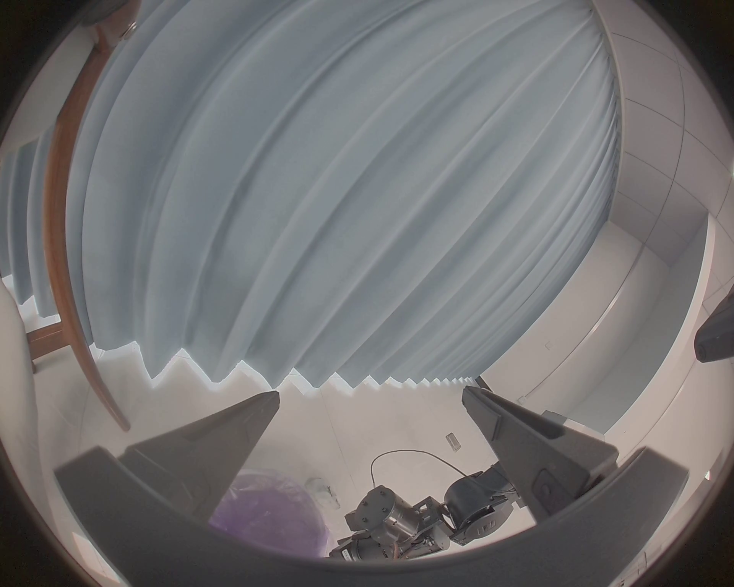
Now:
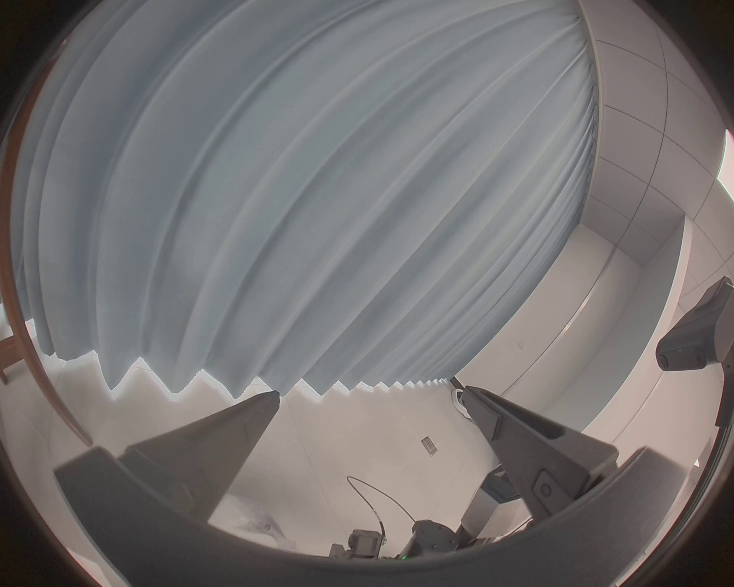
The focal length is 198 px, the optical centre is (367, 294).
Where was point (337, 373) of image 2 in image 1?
[369, 368]
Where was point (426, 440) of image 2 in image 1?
[450, 436]
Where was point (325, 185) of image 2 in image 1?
[367, 187]
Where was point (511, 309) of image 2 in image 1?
[539, 308]
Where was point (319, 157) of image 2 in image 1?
[361, 161]
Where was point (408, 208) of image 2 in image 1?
[442, 207]
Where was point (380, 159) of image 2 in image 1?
[418, 163]
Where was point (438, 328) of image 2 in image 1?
[467, 325]
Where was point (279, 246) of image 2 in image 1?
[324, 244]
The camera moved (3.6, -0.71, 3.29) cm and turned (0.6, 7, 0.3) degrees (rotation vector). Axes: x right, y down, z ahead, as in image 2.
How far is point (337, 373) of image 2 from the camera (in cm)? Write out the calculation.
In image 1: (369, 368)
Lens distortion: small
Corrected for the turn = (369, 368) rotated by (-0.6, -7, -0.3) degrees = (345, 371)
Parallax in x = 345 - 337 = 8 px, too small to triangulate
Depth ~ 77.0 cm
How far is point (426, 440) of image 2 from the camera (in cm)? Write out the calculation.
In image 1: (450, 436)
Lens distortion: too large to triangulate
Depth ~ 102.5 cm
